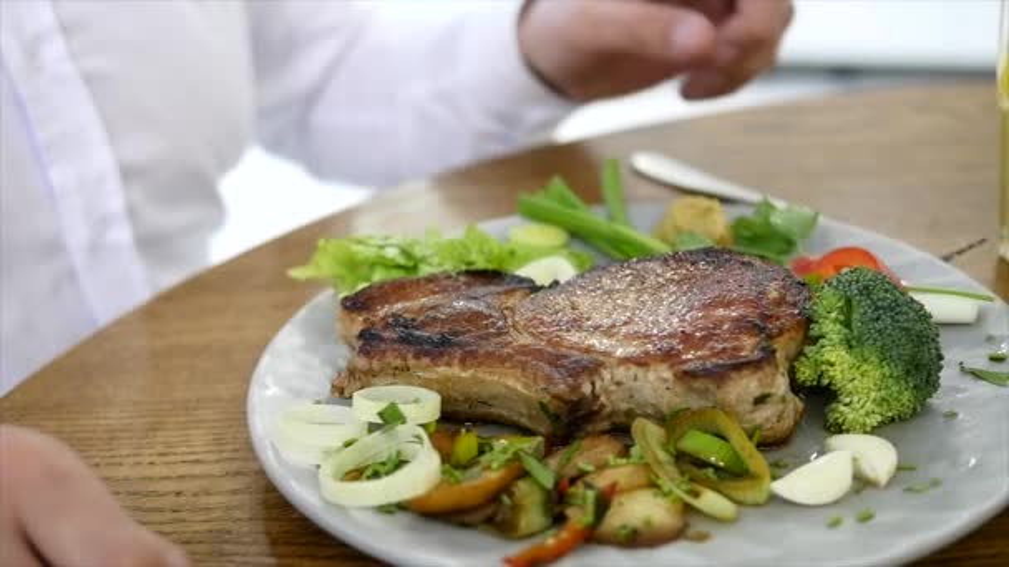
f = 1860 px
In this picture, how far from the camera is the sliced green onion at pixel column 385, row 484? Round it.
Answer: 59cm
How far into the scene is the seared steak crust, counting from the camera? Round it.
Answer: 65cm
Give me the range from the camera to the broccoli floret. Round it.
Answer: 65cm
the spot at pixel column 895, row 372 vs the red pepper slice at pixel column 840, row 262, which is further away
Answer: the red pepper slice at pixel column 840, row 262
How do the spot at pixel column 646, row 357 and the spot at pixel column 926, row 229 compare, which is closer to the camera?
Answer: the spot at pixel column 646, row 357
how far apart the broccoli floret at pixel column 870, row 352 and the spot at pixel column 646, row 357
Round it.
Answer: 8cm
Length of the straight line joining the seared steak crust at pixel column 589, row 342 and the red pepper slice at pixel column 840, row 262? Round it.
Answer: 15cm
